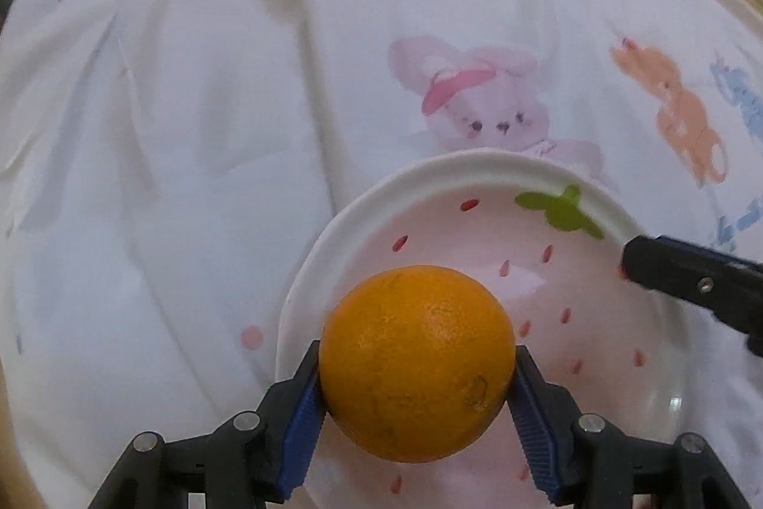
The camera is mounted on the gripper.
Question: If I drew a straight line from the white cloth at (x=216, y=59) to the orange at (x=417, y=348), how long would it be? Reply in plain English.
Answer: The Euclidean distance from the white cloth at (x=216, y=59) to the orange at (x=417, y=348) measures 195 mm.

